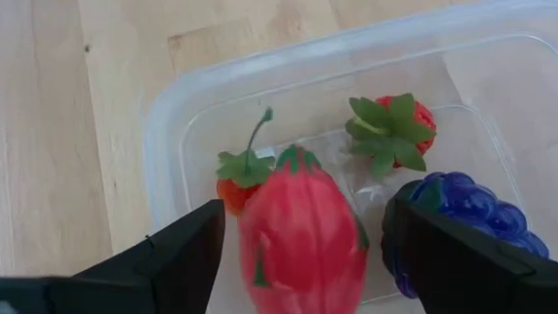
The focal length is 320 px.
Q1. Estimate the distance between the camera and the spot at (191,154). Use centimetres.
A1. Approx. 16.0 cm

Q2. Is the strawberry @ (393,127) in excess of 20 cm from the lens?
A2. Nope

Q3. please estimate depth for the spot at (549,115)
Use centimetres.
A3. Approx. 15.9 cm

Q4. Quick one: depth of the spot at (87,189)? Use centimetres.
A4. Approx. 15.8 cm

